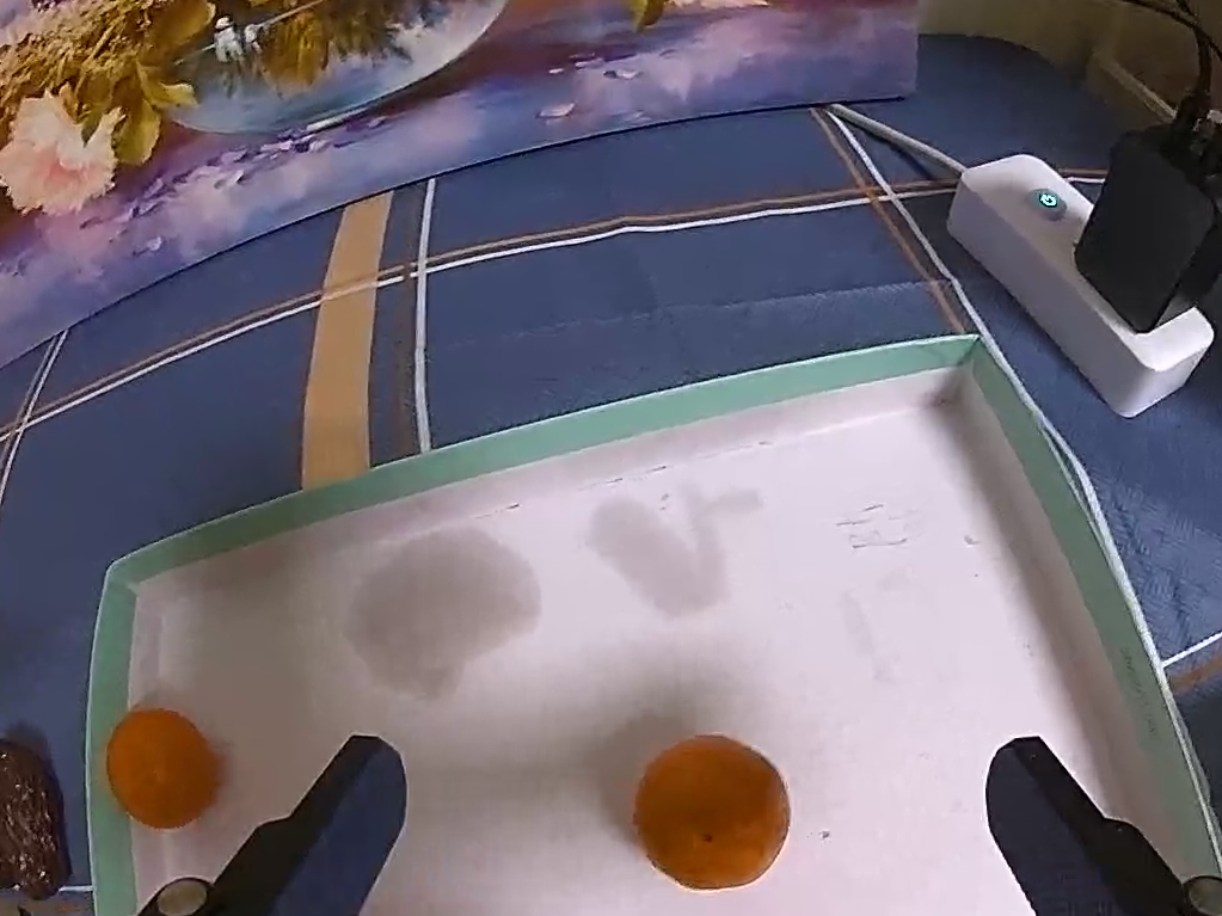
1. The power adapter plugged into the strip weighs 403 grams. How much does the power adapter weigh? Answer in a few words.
403 grams
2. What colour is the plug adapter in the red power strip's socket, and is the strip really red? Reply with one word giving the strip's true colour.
White
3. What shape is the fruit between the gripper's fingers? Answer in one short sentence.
It is round, like a ball.
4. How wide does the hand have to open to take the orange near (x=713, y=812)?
About 3.5 centimeters.
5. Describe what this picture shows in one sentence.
A gripper's two dark fingers reach over a shallow white box with a green rim that holds two orange fruits, on a blue checked cloth beside a power strip and a colourful floral painting.
